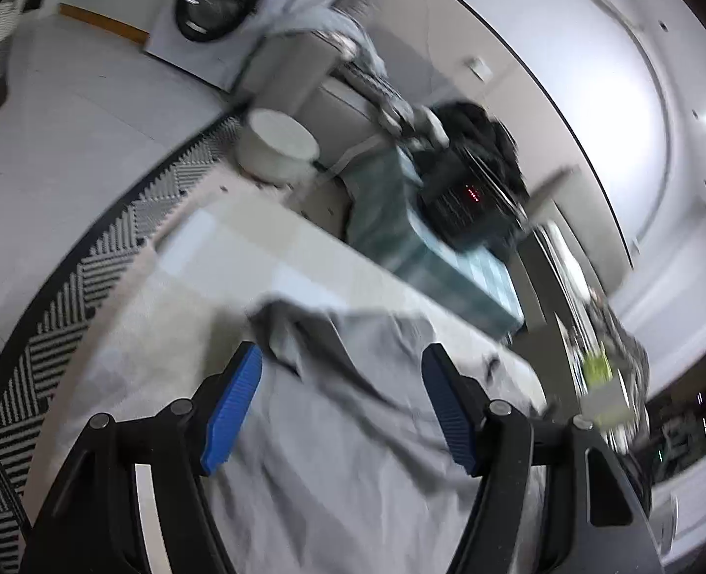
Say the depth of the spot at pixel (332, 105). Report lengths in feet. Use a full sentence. Looking through the camera, the spot at pixel (332, 105) is about 3.8 ft away.
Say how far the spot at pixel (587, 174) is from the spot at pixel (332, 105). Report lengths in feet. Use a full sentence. Between the spot at pixel (587, 174) and the spot at pixel (332, 105), the distance is 9.0 ft.
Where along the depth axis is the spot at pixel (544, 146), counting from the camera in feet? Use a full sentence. The z-distance from the camera to the spot at pixel (544, 146) is 7.1 ft.
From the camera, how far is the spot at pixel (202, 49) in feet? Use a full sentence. In camera coordinates, the spot at pixel (202, 49) has a depth of 3.6 ft.
